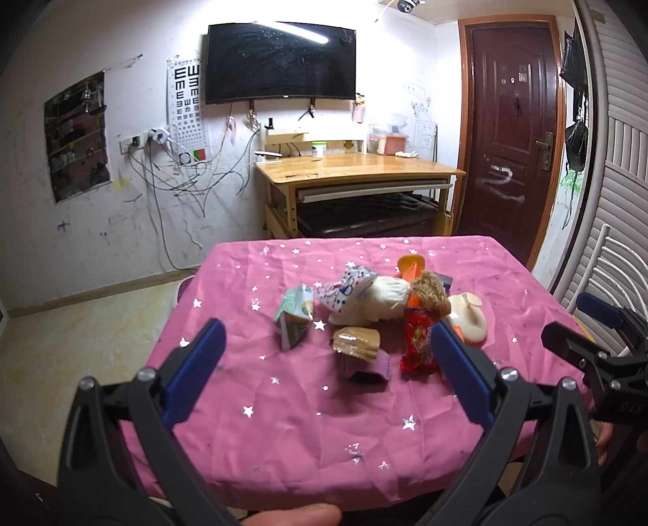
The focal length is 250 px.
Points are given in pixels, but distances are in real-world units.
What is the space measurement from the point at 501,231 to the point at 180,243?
7.747 feet

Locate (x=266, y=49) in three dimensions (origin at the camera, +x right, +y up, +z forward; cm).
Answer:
(-36.4, 122.7, 107.4)

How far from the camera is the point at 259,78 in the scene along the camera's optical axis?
3.811ft

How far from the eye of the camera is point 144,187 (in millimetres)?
1216

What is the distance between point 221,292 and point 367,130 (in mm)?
1677

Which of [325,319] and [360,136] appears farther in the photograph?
[360,136]

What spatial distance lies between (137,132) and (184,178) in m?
0.46

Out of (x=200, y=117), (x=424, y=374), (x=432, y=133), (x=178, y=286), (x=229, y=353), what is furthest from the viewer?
(x=432, y=133)

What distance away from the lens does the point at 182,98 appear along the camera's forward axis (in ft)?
3.53

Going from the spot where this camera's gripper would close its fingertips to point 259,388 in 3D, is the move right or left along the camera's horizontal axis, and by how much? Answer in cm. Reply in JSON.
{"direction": "left", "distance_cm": 6.2}

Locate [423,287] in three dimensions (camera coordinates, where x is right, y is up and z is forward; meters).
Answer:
(0.093, -0.031, 0.229)

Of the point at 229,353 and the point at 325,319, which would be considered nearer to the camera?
the point at 229,353

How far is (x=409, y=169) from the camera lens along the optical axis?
1.21m

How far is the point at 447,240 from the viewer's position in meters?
0.46

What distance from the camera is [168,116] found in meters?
1.09

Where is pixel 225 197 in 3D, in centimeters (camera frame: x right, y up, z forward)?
(-65.6, 37.2, 147.6)

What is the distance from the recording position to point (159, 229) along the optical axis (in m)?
1.38

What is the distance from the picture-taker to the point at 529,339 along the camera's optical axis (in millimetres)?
225

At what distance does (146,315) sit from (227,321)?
147.2cm

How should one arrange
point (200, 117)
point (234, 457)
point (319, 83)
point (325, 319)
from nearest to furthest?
point (234, 457)
point (325, 319)
point (200, 117)
point (319, 83)

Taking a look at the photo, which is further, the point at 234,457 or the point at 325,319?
the point at 325,319

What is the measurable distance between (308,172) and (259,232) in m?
0.78

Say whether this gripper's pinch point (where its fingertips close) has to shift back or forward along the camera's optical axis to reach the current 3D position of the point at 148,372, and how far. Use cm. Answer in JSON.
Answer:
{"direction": "back", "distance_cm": 6.9}

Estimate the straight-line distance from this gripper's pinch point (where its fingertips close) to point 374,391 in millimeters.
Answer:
117

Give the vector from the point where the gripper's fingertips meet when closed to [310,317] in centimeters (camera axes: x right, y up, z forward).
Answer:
(-1.8, -3.2, 13.0)

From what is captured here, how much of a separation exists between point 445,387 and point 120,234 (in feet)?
6.12

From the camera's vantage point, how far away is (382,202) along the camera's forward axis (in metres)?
1.49
